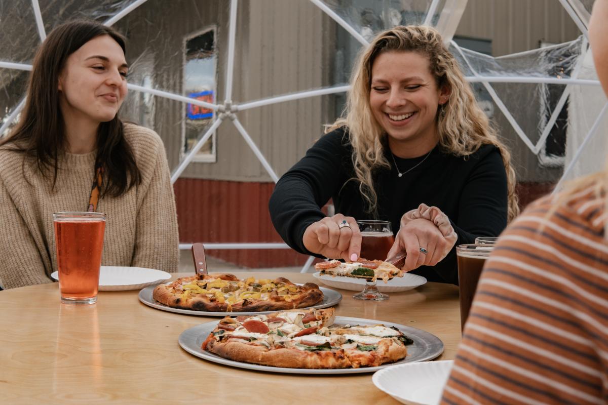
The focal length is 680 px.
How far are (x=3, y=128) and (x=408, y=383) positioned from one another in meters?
5.38

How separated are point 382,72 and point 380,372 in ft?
7.12

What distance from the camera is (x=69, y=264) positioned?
6.91 feet

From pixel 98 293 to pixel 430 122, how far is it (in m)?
1.83

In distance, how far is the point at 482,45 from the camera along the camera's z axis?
820 centimetres

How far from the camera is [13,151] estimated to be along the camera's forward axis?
3.42 m

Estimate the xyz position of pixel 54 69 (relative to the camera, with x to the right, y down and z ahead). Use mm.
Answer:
(-1336, -716, 3635)

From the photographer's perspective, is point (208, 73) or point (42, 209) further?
point (208, 73)

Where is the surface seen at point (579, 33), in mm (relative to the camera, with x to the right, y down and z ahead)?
(3101, -1908, 7629)

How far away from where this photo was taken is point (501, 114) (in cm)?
727

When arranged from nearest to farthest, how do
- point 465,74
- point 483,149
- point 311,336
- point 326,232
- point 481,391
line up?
1. point 481,391
2. point 311,336
3. point 326,232
4. point 483,149
5. point 465,74

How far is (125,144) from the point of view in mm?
3730

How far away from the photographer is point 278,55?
7.68 metres

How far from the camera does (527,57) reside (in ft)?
23.9

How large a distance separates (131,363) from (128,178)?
227 centimetres

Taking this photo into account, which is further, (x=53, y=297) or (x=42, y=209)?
(x=42, y=209)

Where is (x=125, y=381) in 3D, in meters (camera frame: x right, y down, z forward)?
(-0.35, 0.36, 1.34)

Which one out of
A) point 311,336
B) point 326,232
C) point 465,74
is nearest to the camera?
point 311,336

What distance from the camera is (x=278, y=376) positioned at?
1.39 meters

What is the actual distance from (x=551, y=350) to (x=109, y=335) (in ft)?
4.40

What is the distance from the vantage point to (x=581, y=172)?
754 cm

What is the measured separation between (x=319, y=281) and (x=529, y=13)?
699cm

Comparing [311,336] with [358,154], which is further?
[358,154]
